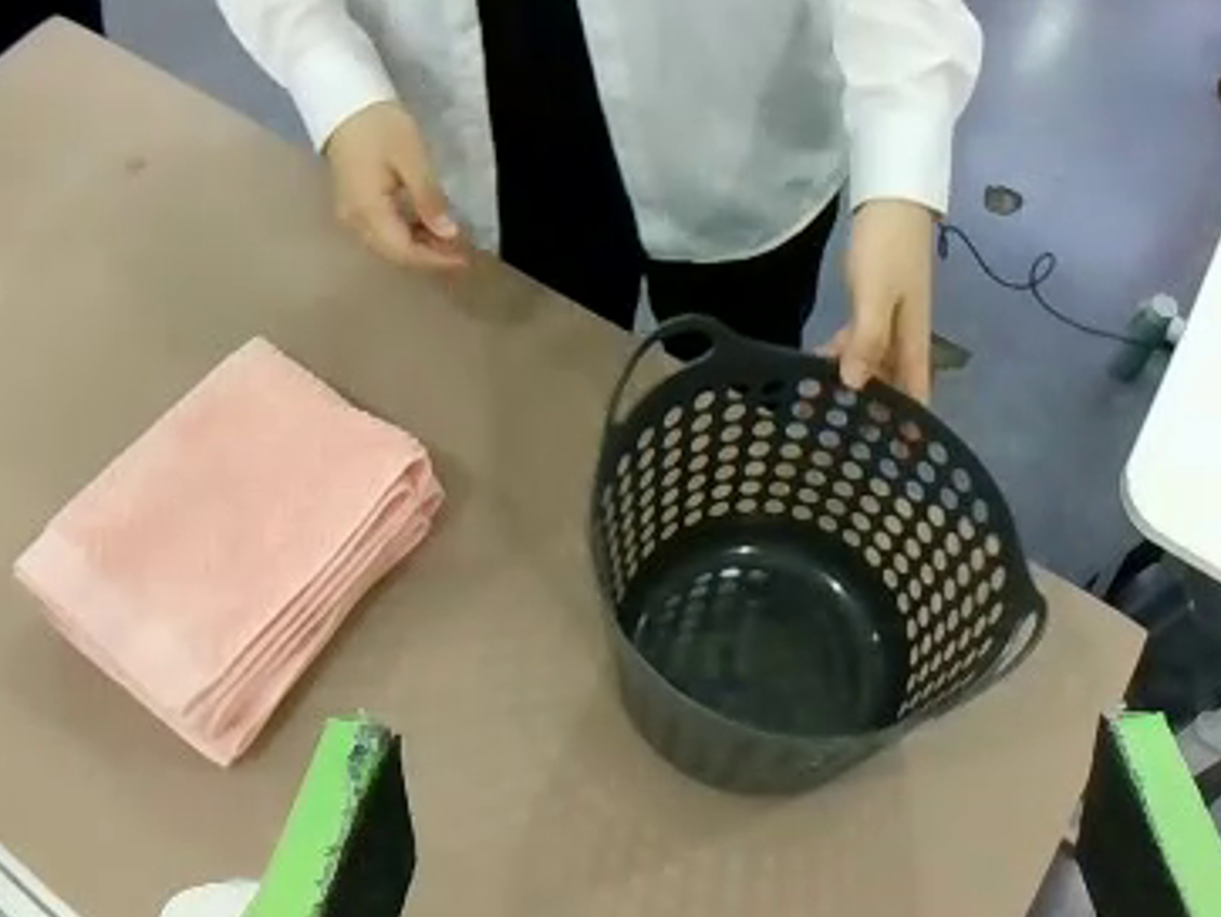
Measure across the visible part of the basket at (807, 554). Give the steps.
Actual size ≈ 25.9 cm
Opposite edges: (611, 629), (954, 433)
Size in pixels = √((954 − 611)² + (629 − 433)²) = 395 px
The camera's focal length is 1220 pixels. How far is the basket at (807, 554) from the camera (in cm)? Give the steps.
Depth = focal length × actual size / size in pixels = 1220 × 25.9 / 395 = 80.0 cm
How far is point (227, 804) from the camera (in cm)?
73.4
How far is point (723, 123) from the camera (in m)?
0.884
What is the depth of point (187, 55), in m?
2.273
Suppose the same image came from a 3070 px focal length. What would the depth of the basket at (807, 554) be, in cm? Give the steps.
Depth = focal length × actual size / size in pixels = 3070 × 25.9 / 395 = 201.3 cm
